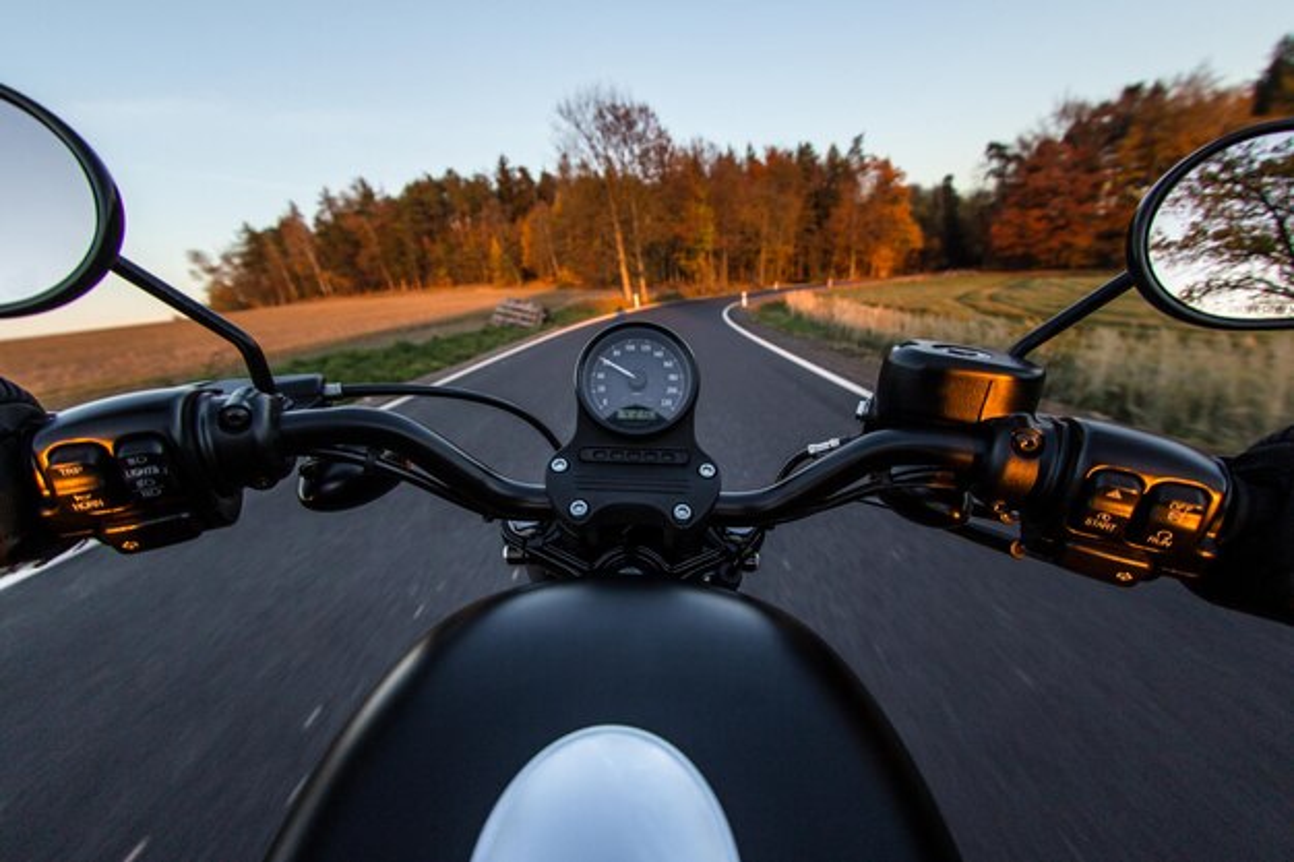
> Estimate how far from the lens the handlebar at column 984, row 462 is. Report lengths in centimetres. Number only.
37.8
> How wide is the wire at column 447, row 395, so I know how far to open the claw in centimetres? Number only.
0.8
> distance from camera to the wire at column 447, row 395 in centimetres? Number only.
53.5
